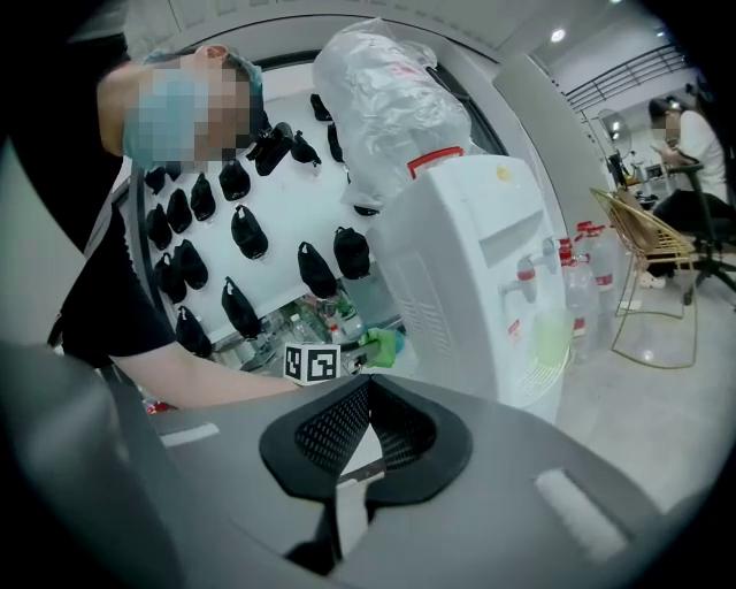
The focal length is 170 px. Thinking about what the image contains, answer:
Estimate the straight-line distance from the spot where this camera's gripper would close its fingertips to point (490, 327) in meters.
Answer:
0.167

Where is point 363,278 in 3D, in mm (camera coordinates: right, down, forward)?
(-30, -62, 929)

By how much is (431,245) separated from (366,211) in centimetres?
69.0

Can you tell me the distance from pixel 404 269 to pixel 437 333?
0.129 metres

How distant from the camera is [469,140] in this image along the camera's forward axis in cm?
24.1

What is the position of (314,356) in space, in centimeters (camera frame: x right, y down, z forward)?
(-8.6, 10.3, 25.5)

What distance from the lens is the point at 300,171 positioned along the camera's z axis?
73.6 centimetres

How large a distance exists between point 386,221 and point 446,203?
0.135 meters

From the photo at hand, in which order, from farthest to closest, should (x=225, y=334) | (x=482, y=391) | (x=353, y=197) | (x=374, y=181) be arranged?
(x=225, y=334) > (x=353, y=197) > (x=374, y=181) > (x=482, y=391)

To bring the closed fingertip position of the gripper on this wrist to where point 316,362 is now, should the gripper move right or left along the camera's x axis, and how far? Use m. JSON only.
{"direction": "left", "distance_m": 0.076}

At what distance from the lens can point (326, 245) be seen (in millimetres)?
790

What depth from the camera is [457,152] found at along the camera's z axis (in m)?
0.230

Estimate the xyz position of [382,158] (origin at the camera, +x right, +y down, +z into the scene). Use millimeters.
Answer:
(23, -240, 269)

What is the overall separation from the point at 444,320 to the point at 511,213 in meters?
0.183

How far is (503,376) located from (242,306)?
2.878 ft

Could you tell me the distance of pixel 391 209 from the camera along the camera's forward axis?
25.2 centimetres

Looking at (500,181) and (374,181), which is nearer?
(500,181)

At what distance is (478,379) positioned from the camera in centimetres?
22.4

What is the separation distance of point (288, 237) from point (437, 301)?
0.736m

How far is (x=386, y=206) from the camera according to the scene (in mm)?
260

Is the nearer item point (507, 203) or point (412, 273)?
point (507, 203)

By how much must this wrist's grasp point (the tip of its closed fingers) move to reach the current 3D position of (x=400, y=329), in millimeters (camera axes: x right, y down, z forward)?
(160, 139, 721)

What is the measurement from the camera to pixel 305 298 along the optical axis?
0.827 m

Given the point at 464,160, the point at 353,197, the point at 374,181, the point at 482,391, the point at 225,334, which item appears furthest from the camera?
the point at 225,334

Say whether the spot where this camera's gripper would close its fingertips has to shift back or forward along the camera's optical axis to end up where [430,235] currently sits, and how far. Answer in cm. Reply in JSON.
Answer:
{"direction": "forward", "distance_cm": 9.7}

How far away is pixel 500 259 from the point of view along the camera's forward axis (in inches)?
8.80

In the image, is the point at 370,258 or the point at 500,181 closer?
the point at 500,181
